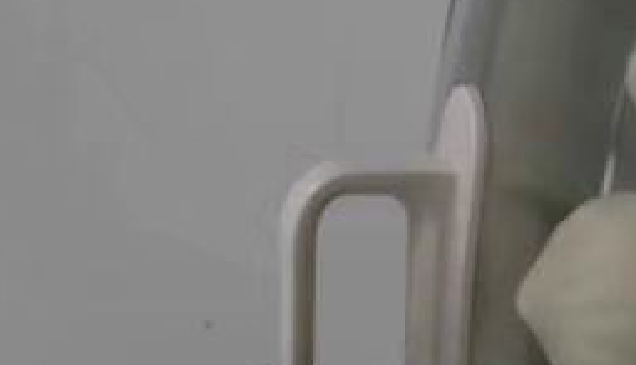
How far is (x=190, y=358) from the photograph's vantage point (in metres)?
0.526

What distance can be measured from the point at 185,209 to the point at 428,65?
0.596 feet

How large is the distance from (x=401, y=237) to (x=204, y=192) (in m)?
0.130

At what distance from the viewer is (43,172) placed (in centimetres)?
51.2

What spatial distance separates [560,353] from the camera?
0.282 meters

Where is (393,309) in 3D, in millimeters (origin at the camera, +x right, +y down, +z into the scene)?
(48, 83, 537)

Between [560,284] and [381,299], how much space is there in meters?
0.262

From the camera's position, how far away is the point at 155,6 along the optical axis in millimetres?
515

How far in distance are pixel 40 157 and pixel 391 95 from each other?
0.228 metres

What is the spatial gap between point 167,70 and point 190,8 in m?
0.042

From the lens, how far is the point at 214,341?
0.527 meters

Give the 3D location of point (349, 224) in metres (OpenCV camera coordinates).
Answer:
(0.019, 0.028, 0.533)

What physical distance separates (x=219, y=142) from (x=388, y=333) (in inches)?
6.54

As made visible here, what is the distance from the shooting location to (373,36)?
0.529m

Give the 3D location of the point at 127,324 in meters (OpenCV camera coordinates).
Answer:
(-0.124, 0.092, 0.522)

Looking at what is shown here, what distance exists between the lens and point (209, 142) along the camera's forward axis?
0.522 metres

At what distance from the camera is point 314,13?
52.5cm

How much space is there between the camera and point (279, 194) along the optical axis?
20.76 inches
